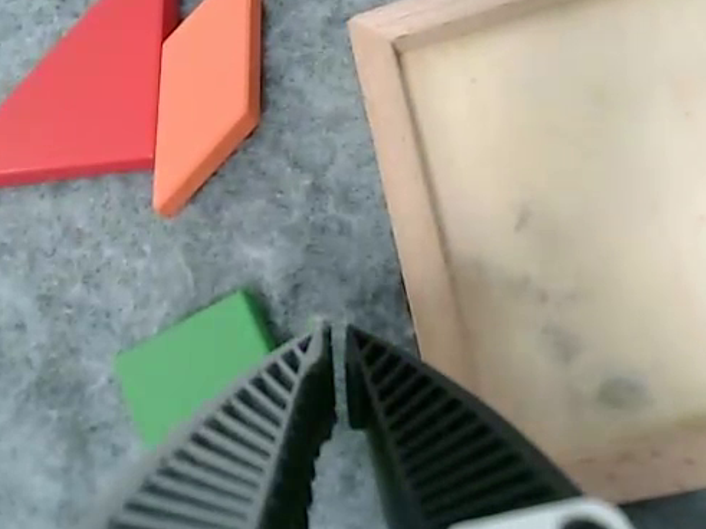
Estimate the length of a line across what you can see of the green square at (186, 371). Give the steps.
True span ~ 3.7 cm
Opposite edges: (125, 405), (271, 325)
Span in the image = sqrt((271 - 125)**2 + (405 - 325)**2) = 166 px
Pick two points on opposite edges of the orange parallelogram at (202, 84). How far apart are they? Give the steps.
True span ~ 2.7 cm
Opposite edges: (159, 82), (261, 89)
Span in the image = sqrt((261 - 159)**2 + (89 - 82)**2) = 102 px
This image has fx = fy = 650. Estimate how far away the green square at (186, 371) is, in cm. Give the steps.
Depth = focal length * true span / span in the image = 650 * 3.7 / 166 = 14.5 cm
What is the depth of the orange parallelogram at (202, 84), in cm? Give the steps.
Depth = focal length * true span / span in the image = 650 * 2.7 / 102 = 17.2 cm
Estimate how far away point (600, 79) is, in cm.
15.1
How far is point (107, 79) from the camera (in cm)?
17.1
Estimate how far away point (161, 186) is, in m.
0.159
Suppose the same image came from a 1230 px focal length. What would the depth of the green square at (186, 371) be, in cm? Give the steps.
Depth = focal length * true span / span in the image = 1230 * 3.7 / 166 = 27.4 cm
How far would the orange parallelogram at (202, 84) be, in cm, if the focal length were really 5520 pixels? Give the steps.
Depth = focal length * true span / span in the image = 5520 * 2.7 / 102 = 146.1 cm
